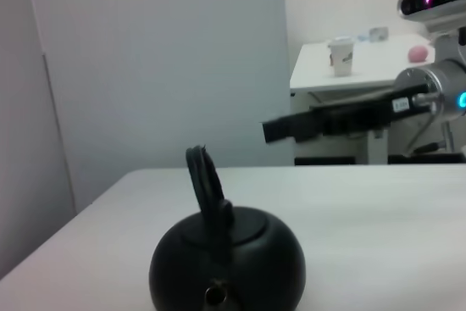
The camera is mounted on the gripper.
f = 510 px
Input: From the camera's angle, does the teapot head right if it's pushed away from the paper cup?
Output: No.
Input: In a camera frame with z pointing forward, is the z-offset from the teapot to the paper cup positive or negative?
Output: Positive.
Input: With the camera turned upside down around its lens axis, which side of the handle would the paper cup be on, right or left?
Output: Left.
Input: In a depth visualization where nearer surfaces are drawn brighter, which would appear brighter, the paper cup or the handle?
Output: The handle.
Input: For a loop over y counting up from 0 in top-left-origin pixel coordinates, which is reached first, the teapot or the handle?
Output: The handle.
